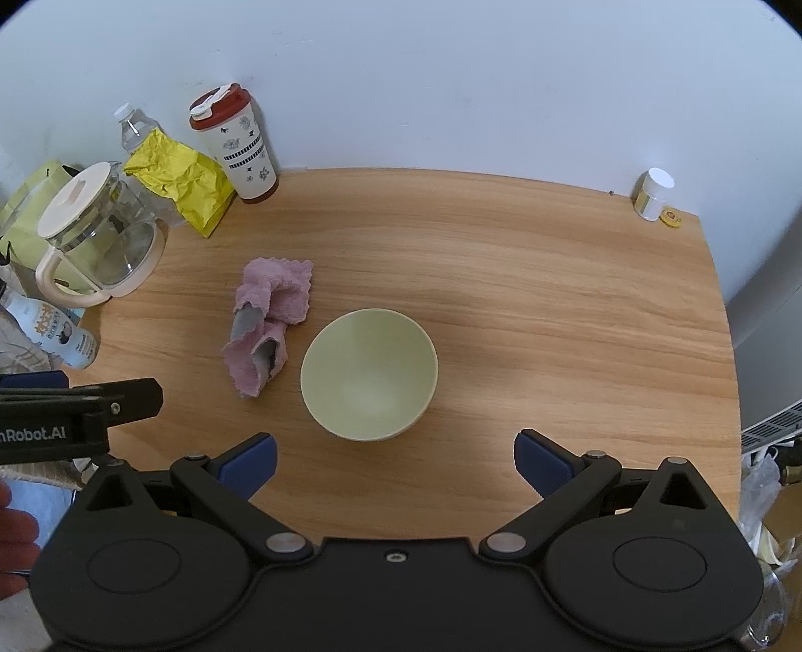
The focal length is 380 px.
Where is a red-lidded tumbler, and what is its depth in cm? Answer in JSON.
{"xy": [236, 145], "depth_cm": 40.1}
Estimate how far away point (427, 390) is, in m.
0.297
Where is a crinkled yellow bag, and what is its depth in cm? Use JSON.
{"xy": [179, 181], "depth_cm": 42.3}
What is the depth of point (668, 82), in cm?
25.4
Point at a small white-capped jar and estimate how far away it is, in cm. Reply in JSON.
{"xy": [651, 196], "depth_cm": 37.5}
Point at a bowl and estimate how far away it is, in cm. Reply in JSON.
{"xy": [370, 373], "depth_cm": 33.1}
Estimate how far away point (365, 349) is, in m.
0.327
